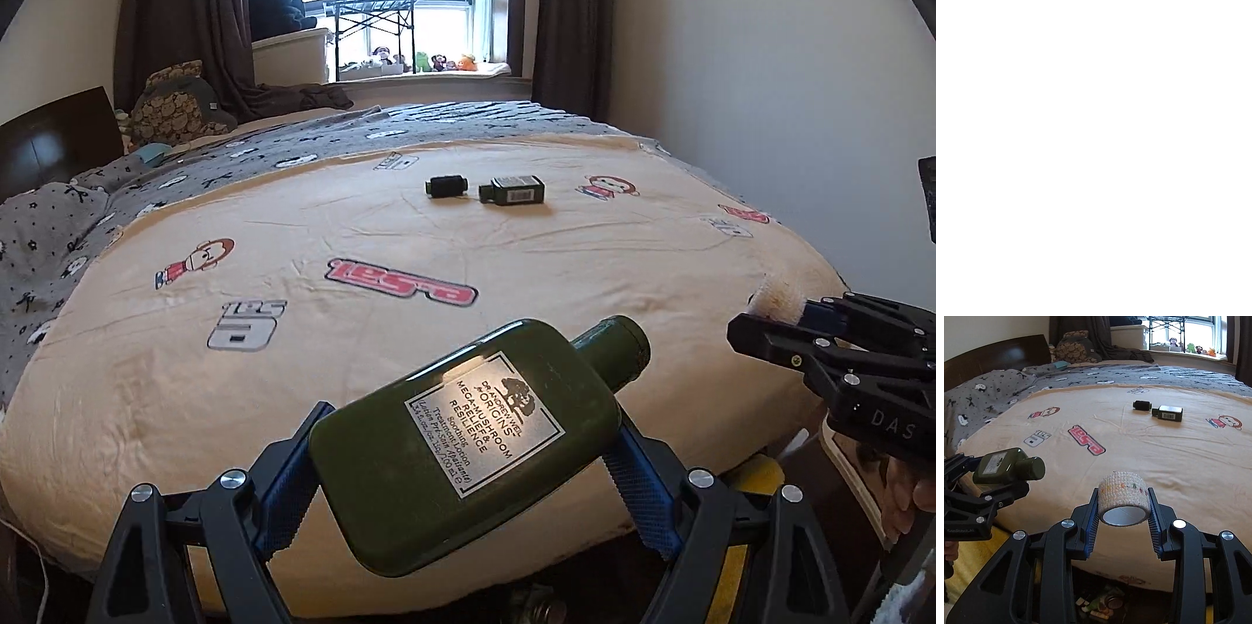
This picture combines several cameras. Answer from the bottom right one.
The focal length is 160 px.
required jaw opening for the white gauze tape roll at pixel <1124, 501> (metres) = 0.032
